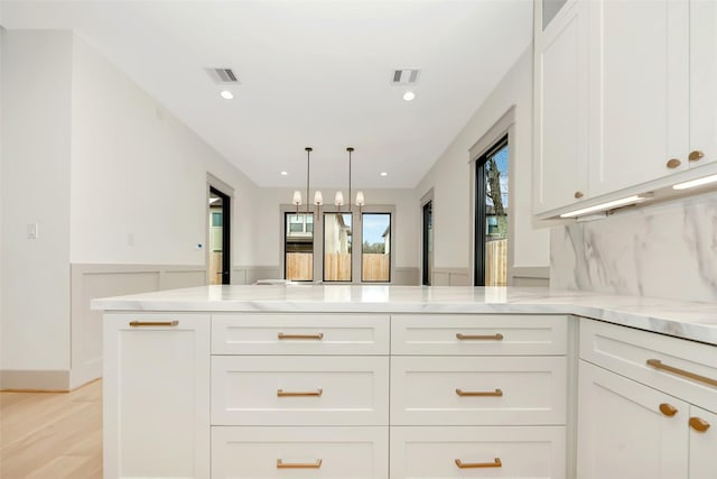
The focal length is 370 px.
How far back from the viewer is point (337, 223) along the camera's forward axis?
834 cm

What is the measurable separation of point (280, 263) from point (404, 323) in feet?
22.9

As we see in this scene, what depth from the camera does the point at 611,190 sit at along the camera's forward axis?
141 centimetres

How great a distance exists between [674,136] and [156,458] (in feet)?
6.78

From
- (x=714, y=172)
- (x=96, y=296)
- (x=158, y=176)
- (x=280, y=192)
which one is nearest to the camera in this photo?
(x=714, y=172)

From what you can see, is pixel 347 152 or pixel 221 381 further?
pixel 347 152

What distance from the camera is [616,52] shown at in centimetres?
138

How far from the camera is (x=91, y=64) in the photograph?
2797 mm

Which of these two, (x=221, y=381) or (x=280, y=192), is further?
(x=280, y=192)

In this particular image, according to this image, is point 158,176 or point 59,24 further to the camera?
point 158,176

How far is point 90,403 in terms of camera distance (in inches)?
96.8

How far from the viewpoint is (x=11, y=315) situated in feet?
8.63

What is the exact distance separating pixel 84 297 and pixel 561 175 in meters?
3.27

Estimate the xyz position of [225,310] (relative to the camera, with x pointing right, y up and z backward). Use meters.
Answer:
(-0.49, -0.26, -1.34)

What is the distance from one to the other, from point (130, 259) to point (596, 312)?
11.5ft

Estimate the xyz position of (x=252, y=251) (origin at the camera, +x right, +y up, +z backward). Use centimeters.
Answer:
(-220, -26, -759)

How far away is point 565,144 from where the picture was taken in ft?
5.59

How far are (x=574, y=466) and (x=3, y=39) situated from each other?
4.30m

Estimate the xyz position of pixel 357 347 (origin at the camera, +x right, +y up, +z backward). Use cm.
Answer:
(0, -40, -135)

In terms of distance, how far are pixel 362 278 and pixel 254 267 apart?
2.34 meters

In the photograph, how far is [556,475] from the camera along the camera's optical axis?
1348 mm

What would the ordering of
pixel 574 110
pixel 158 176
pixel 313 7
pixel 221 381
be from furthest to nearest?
pixel 158 176
pixel 313 7
pixel 574 110
pixel 221 381

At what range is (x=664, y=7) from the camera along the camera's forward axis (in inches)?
45.9
